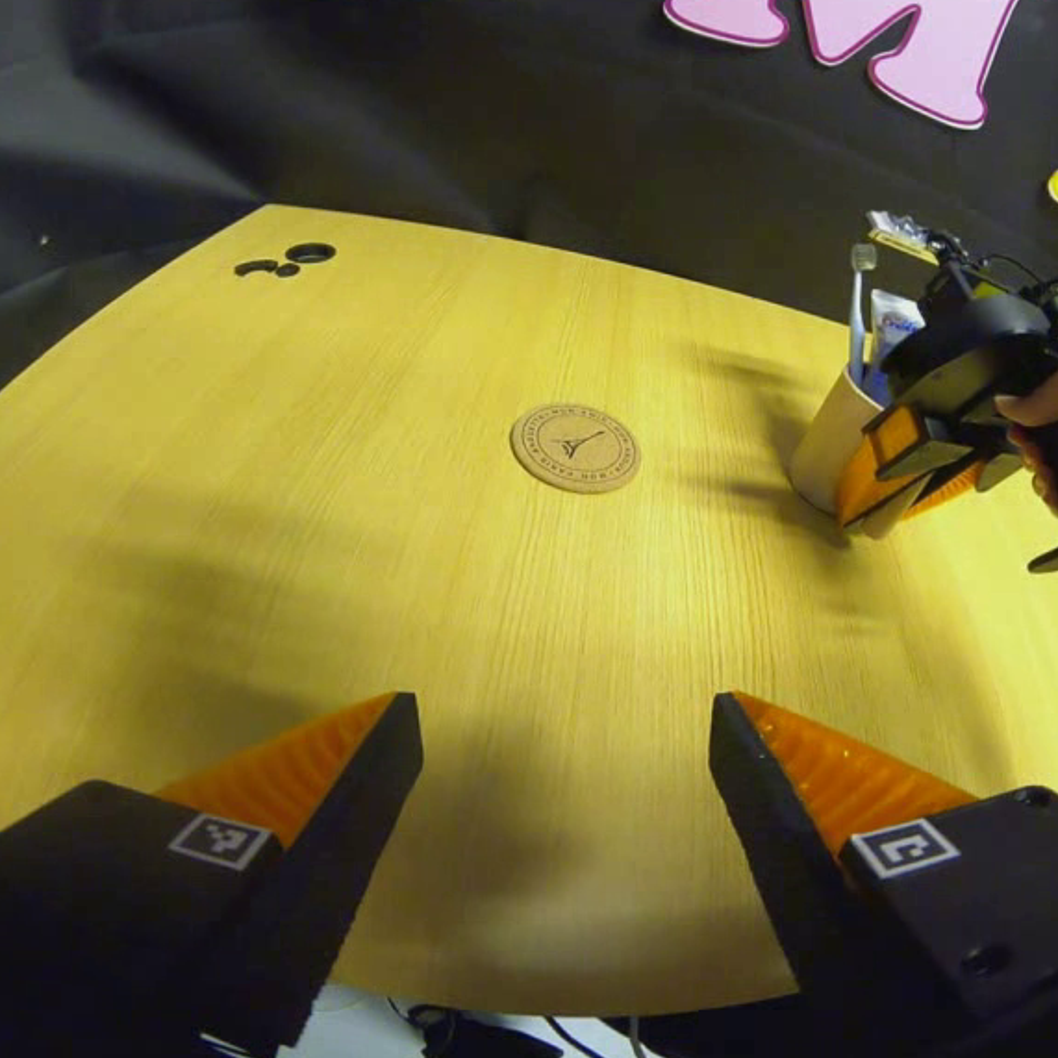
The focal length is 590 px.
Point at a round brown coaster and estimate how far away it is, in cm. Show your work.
Pixel: (571, 443)
Edge pixels: (512, 448), (636, 448)
Apparent size = 636 − 512 = 124 px
True size ≈ 8.8 cm
Distance from the camera = focal length × true size / apparent size = 590 × 8.8 / 124 = 41.9 cm
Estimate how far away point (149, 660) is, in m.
0.214
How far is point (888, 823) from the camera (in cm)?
7.6
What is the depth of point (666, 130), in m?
0.521
